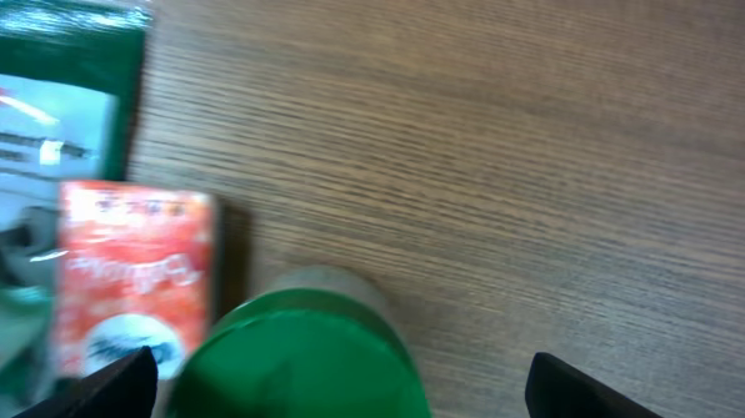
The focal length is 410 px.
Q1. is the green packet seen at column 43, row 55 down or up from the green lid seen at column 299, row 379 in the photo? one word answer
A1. Up.

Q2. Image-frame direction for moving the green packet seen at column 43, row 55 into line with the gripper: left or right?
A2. Right.

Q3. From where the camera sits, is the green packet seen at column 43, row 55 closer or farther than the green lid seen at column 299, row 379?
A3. Farther.

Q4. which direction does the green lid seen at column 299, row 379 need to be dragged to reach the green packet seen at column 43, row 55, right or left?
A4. Left.

